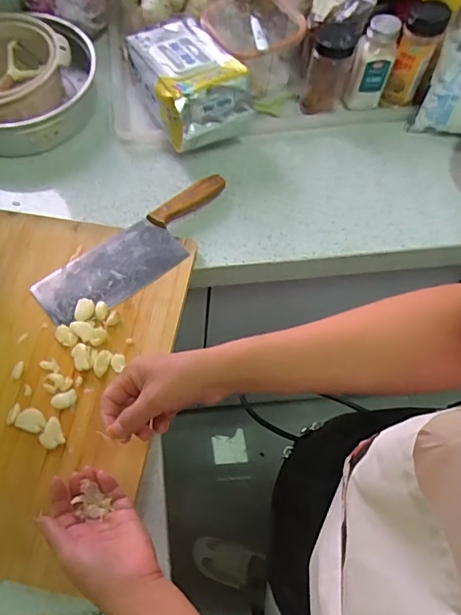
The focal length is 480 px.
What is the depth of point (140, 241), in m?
0.631
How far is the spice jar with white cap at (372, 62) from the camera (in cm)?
70.0
